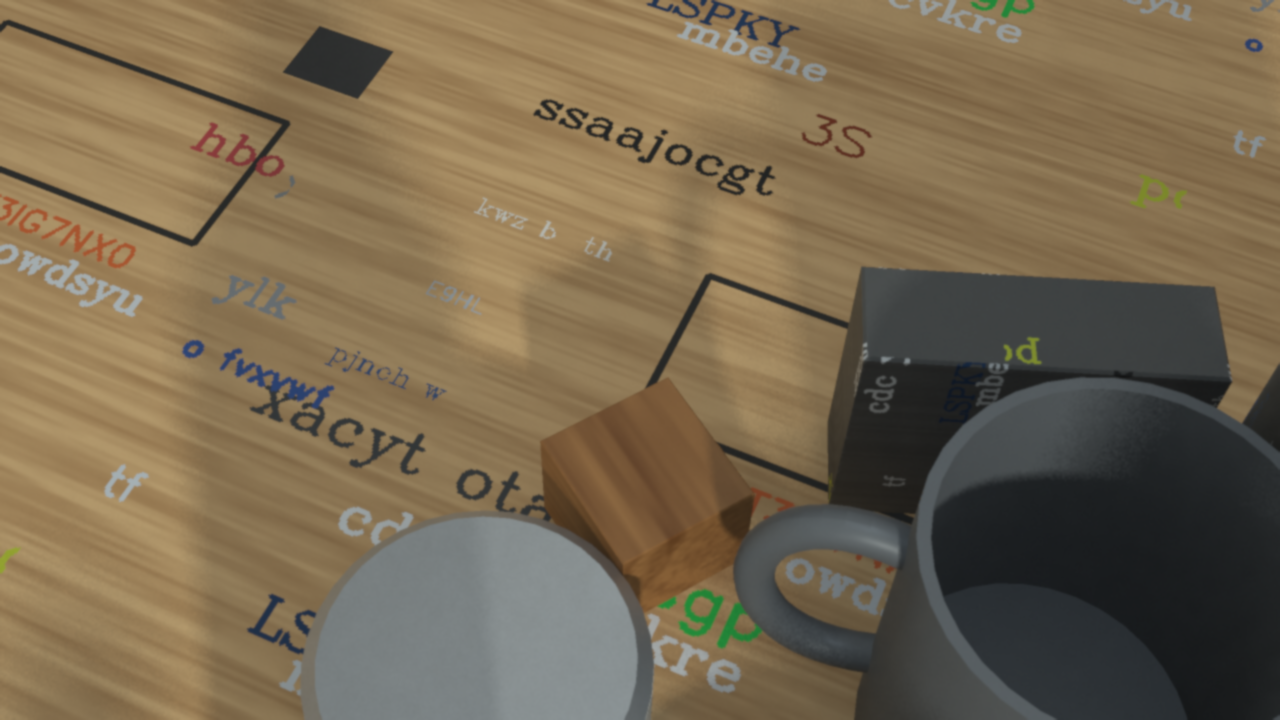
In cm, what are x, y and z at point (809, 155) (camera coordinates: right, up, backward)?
(5.5, 6.7, -52.0)

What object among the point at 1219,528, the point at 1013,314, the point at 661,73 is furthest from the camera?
the point at 661,73

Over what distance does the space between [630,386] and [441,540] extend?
9.2 centimetres

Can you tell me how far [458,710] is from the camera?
37.3 cm

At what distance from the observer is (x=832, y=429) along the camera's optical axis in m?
0.446

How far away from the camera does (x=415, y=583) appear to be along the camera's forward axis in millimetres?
392

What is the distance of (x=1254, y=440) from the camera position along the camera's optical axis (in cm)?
34.4

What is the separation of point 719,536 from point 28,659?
0.183 m

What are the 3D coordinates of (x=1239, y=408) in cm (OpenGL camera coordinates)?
(17.6, -1.4, -46.7)

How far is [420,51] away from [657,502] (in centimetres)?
21.3

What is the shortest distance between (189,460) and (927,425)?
0.676ft

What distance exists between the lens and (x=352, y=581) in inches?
15.42

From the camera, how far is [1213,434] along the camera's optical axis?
35.0cm

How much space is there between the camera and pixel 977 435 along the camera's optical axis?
34.6 cm

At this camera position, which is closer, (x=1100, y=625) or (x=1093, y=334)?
(x=1093, y=334)

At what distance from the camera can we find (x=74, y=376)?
1.529 feet

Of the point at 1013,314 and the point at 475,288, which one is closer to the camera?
the point at 1013,314
